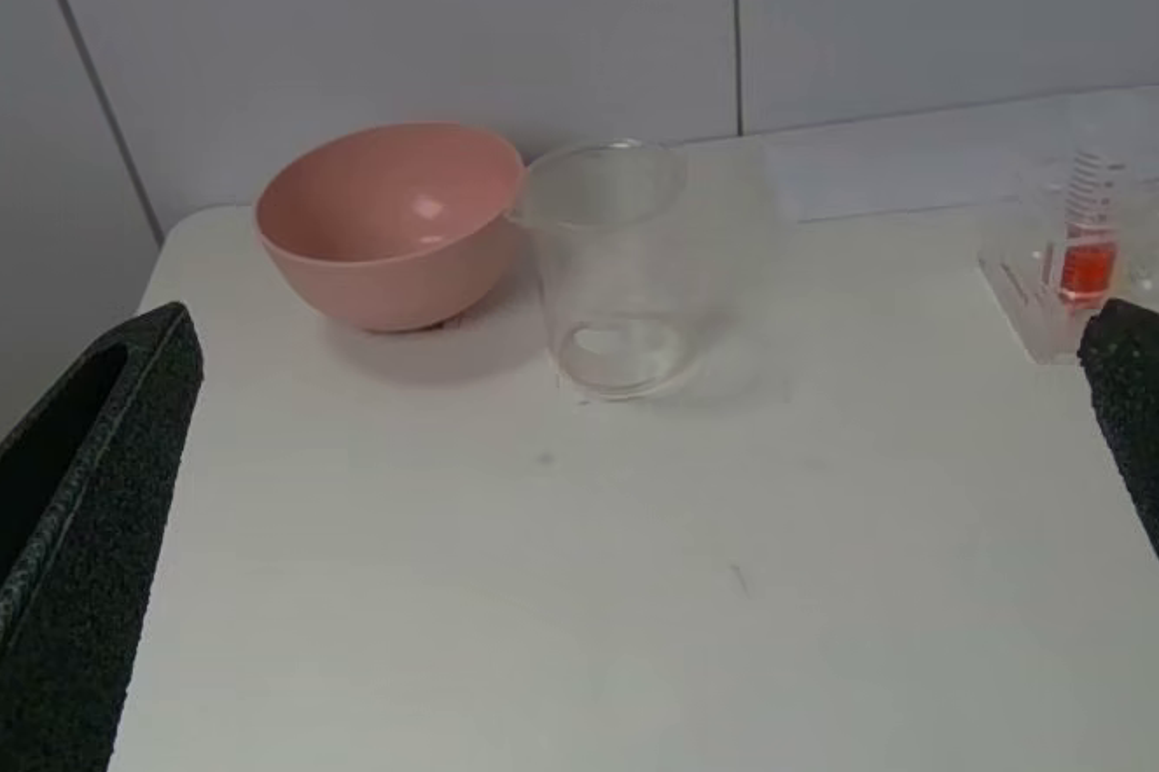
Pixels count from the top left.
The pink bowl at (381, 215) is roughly 14 centimetres across.
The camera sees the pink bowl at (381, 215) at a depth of 66 centimetres.
